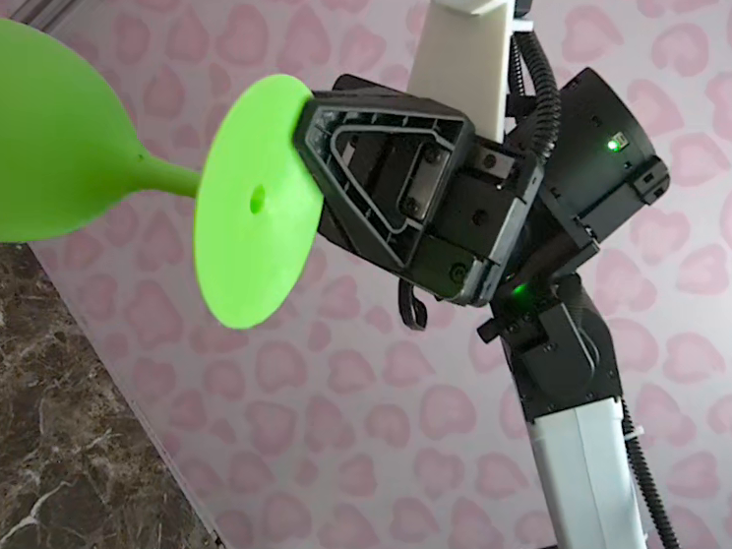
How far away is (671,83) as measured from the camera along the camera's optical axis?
2.353ft

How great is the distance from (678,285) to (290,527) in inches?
22.51

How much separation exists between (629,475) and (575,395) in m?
0.080

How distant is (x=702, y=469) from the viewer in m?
0.785

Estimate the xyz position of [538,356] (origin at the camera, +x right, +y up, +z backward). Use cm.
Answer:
(9.2, -4.0, -35.6)

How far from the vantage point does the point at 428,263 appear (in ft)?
0.883

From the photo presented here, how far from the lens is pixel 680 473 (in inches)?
31.16

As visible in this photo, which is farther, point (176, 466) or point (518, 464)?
point (176, 466)

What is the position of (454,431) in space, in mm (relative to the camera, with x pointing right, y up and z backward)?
(110, -181, -843)

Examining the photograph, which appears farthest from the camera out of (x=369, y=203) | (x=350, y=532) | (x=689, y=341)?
(x=350, y=532)

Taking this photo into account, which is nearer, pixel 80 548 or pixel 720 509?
pixel 80 548

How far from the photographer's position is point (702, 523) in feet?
2.606

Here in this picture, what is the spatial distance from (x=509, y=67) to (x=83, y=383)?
2.189ft

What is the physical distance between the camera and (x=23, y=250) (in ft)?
2.682

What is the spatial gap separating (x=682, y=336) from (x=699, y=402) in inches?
2.94

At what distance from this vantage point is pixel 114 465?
2.517ft

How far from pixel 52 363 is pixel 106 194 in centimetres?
61.6

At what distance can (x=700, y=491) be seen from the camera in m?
0.789

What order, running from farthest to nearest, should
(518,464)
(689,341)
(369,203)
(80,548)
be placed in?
(518,464) > (689,341) > (80,548) > (369,203)

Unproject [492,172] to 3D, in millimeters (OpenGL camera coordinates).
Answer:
(53, 41, -277)

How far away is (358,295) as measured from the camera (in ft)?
2.754

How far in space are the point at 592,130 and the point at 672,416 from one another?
1.851ft
